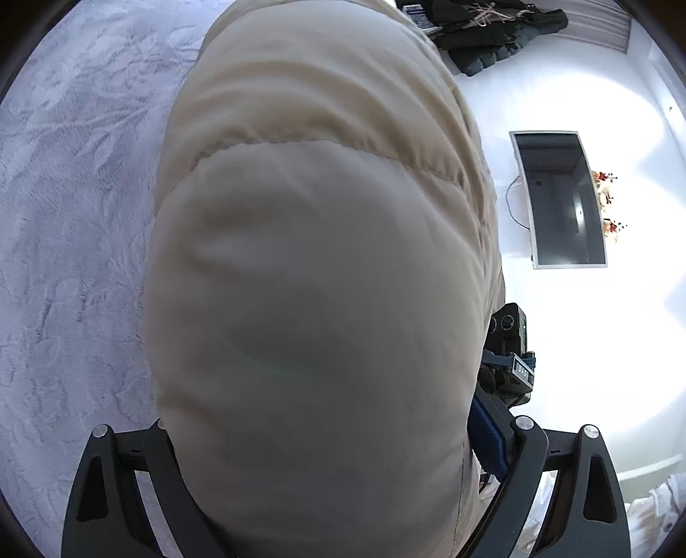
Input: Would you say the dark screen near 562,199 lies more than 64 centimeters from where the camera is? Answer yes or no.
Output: yes
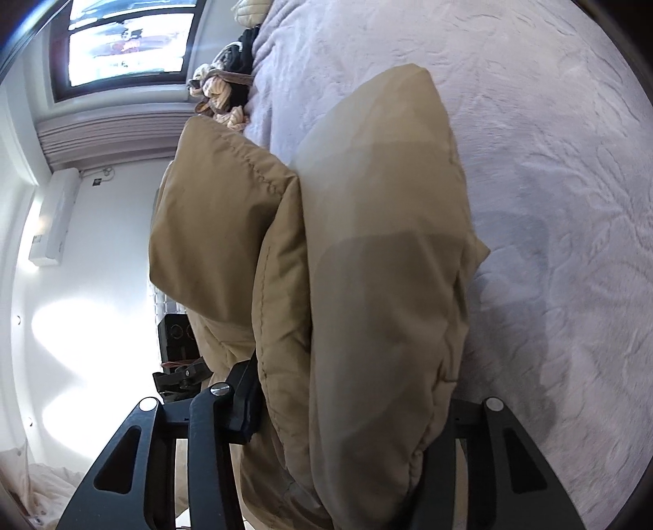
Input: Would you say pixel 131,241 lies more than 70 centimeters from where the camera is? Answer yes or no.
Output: yes
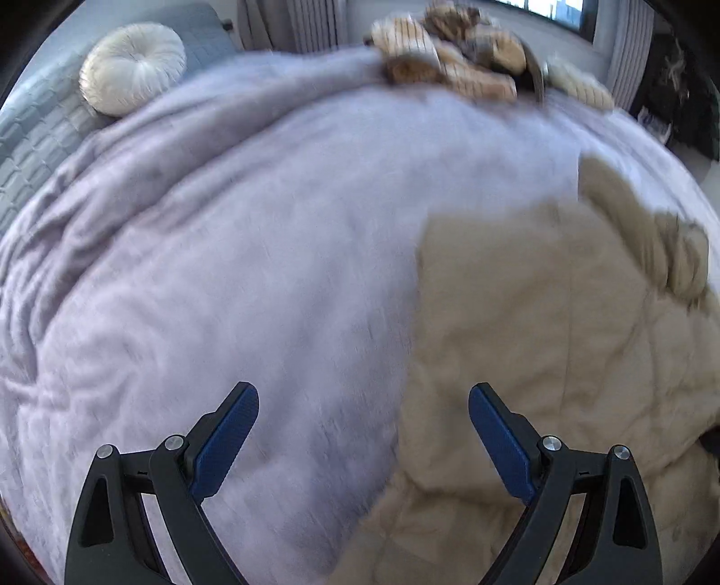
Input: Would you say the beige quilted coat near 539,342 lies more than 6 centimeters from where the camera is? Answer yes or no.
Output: yes
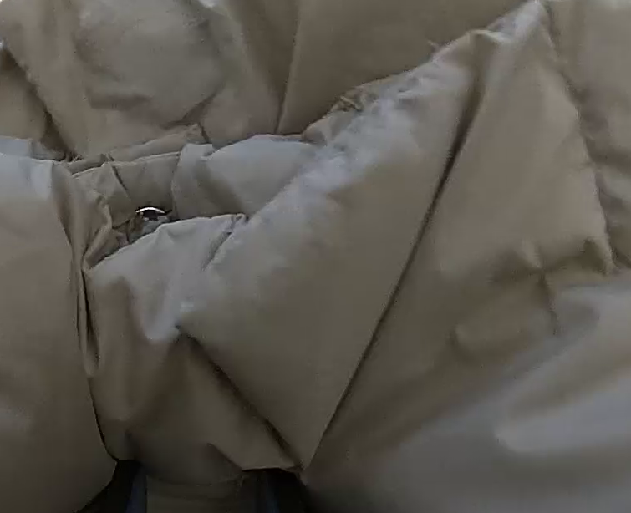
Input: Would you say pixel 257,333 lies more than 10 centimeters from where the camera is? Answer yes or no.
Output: no
